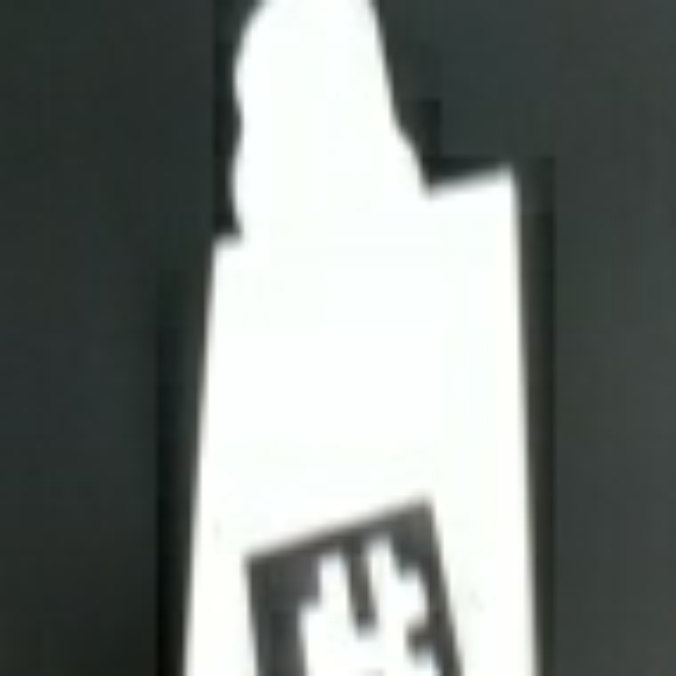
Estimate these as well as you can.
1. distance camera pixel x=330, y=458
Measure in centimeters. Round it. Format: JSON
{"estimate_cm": 12}
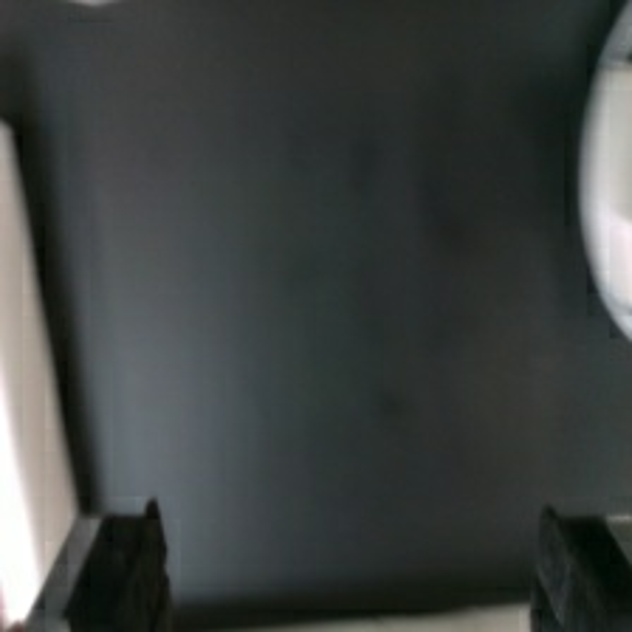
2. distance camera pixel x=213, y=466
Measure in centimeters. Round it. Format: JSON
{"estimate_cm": 24}
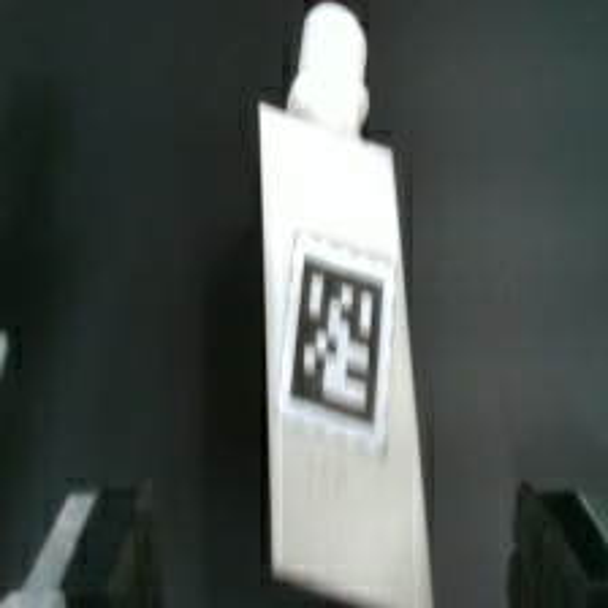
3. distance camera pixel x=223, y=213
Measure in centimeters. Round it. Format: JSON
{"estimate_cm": 14}
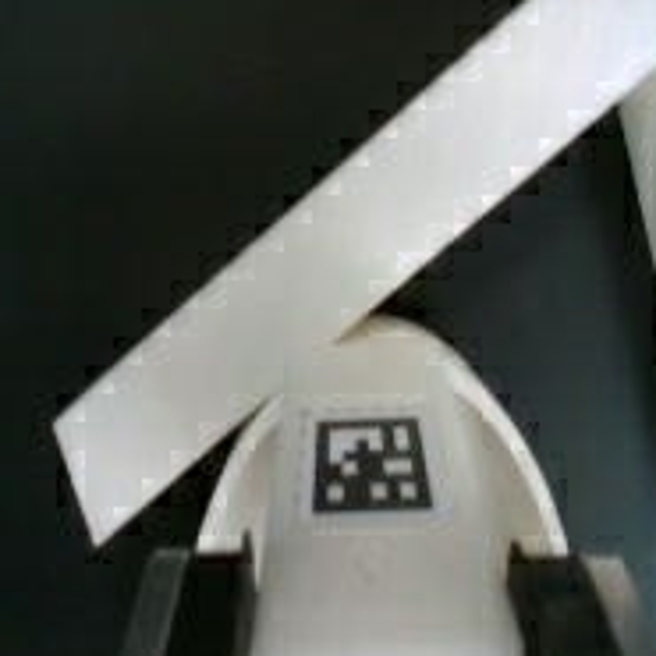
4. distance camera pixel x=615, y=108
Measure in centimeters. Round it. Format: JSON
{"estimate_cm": 15}
